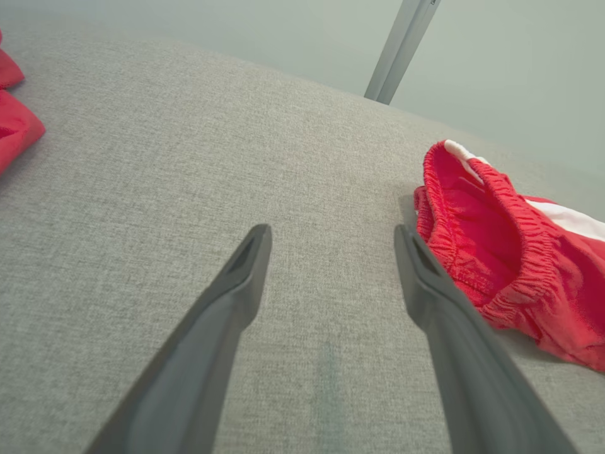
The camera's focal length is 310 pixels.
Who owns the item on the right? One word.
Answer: Unknown
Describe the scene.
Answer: A gripper's two dark grey fingers reach over a grey, fabric-like surface. A crumpled red and white cloth item with a gathered edge lies on the right, and part of another red cloth shows at the left edge. Behind the surface is a pale, plain background with a grey post.
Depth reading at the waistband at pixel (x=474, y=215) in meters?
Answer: 0.190 m
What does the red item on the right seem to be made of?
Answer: It seems to be made of soft fabric.
